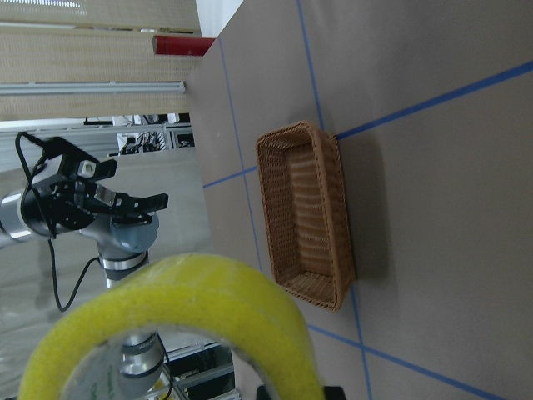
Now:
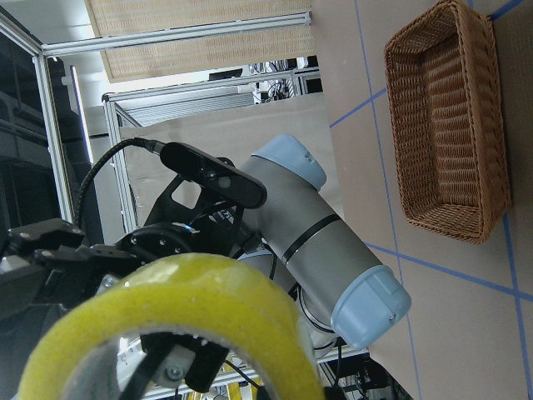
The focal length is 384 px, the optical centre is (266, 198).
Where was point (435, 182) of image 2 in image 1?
[299, 253]
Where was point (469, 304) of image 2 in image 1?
[328, 355]
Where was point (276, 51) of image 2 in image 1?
[147, 106]
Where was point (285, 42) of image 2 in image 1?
[157, 100]
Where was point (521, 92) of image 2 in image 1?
[358, 196]
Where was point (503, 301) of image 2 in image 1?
[353, 353]
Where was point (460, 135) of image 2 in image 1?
[316, 219]
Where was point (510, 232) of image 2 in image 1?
[356, 298]
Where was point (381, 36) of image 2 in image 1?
[252, 123]
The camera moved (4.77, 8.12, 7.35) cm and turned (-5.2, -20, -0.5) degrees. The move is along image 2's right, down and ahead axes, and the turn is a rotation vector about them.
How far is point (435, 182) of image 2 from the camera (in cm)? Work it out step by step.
Same point in image 1: (299, 253)
Lens distortion: small
With the camera's turn undone = (299, 253) rotated by (5.2, 20, 0.5) degrees = (443, 222)
Shift in y = 222 - 182 = 40 px
Pixels from centre = 222 - 198 = 24 px
Depth = (focal length * move down - pixels from centre * move ahead) / shift = (384 * 8.12 - 24 * 7.35) / 40 = (3118.08 - 176.4) / 40 = 2941.68 / 40 = 73.5 cm
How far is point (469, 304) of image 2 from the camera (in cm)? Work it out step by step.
Same point in image 1: (328, 355)
Lens distortion: small
With the camera's turn undone = (328, 355) rotated by (5.2, 20, 0.5) degrees = (474, 334)
Shift in y = 334 - 304 = 30 px
Pixels from centre = 334 - 198 = 136 px
Depth = (focal length * move down - pixels from centre * move ahead) / shift = (384 * 8.12 - 136 * 7.35) / 30 = (3118.08 - 999.6) / 30 = 2118.48 / 30 = 70.6 cm
